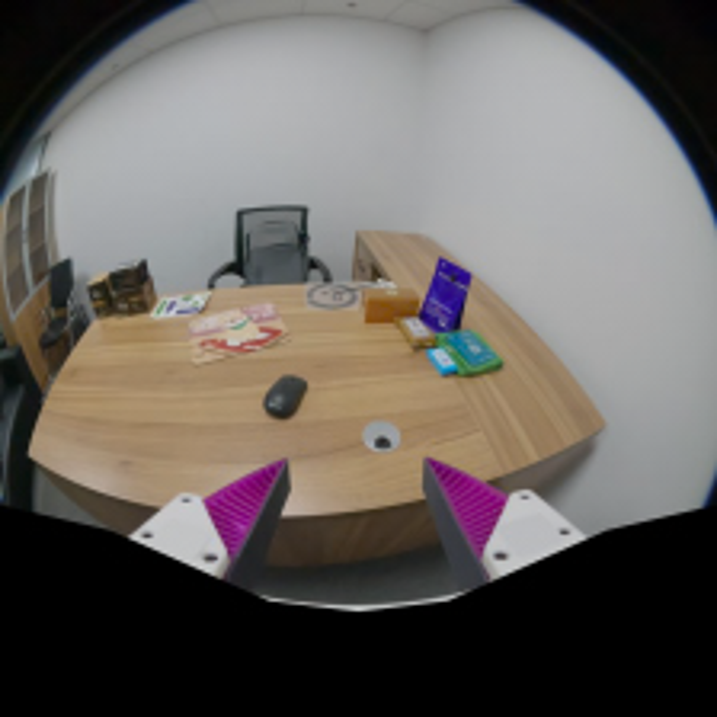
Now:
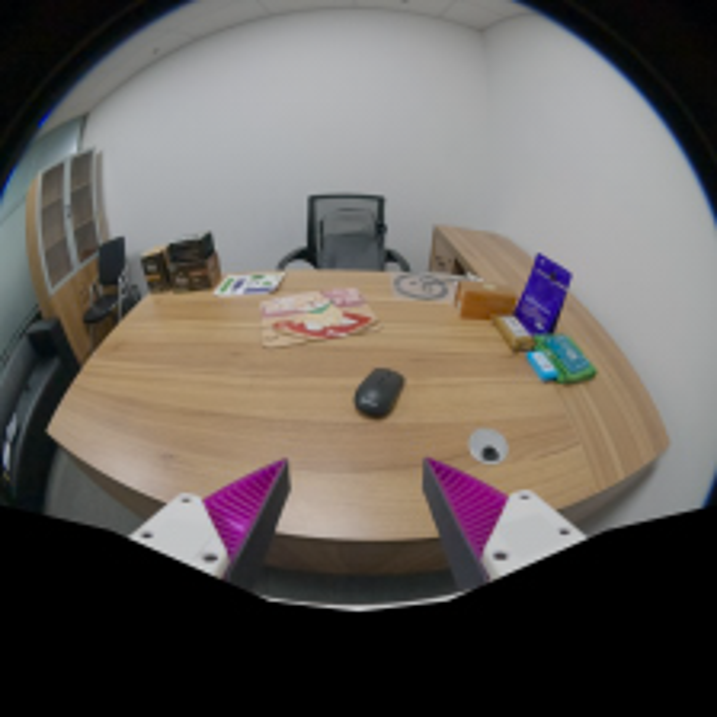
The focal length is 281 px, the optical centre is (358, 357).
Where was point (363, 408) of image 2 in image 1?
[271, 410]
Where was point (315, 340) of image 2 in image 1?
[234, 355]
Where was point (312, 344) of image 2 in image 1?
[231, 358]
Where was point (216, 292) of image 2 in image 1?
[152, 315]
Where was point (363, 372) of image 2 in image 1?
[272, 380]
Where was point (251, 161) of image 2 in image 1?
[185, 177]
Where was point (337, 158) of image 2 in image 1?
[266, 170]
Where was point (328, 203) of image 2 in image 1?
[254, 216]
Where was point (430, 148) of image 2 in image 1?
[356, 155]
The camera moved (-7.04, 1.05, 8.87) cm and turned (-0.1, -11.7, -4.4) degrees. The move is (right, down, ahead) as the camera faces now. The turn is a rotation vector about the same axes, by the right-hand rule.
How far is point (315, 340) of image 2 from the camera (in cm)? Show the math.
Same point in image 1: (234, 355)
Lens distortion: too large to triangulate
Depth by eye ≈ 57.0 cm
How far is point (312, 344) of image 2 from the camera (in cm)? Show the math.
Same point in image 1: (231, 358)
Lens distortion: too large to triangulate
Depth by eye ≈ 56.4 cm
